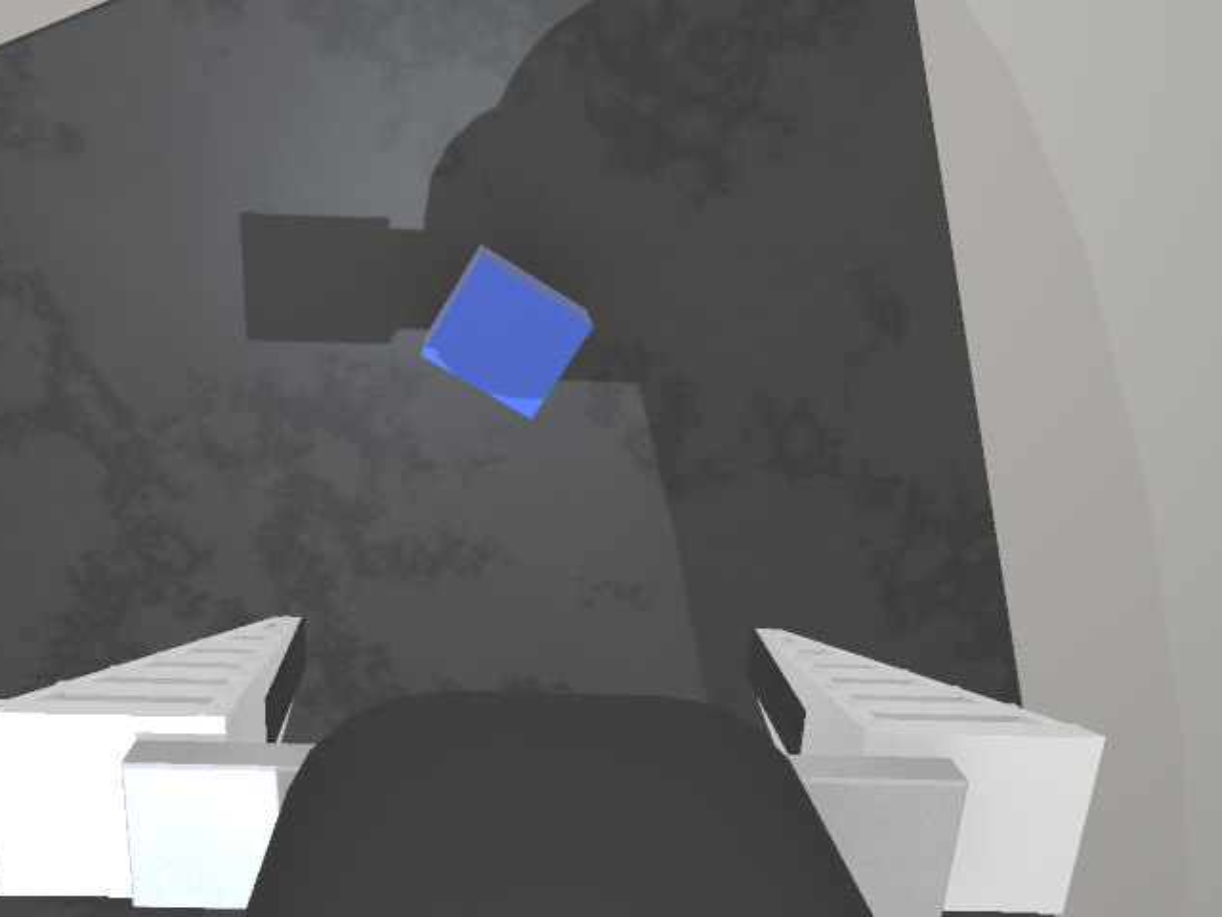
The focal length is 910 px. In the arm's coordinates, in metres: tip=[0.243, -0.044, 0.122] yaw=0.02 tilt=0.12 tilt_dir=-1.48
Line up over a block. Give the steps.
Block: pixel (506, 333)
Going straight down, the gripper lands at: (505, 343)
Offset right in the picture: about 0.001 m
Offset up in the picture: about 0.004 m
Picture right, in the arm's axes = (cos(yaw), sin(yaw)) = (cos(0.02), sin(0.02)) = (1.000, 0.020)
Picture up, in the arm's axes = (-sin(yaw), cos(yaw)) = (-0.020, 1.000)
Move = offset right * picture right + offset up * picture up = 0.001 * (1.000, 0.020) + 0.004 * (-0.020, 1.000) = (0.001, 0.004) m
Target = tip + move = (0.243, -0.044) + (0.001, 0.004) = (0.244, -0.040) m
Distance to move = sqrt(0.001^2 + 0.004^2) = 0.004 m
Lined up before the move (within 0.02 m)? 0.004 < 0.02, so yes
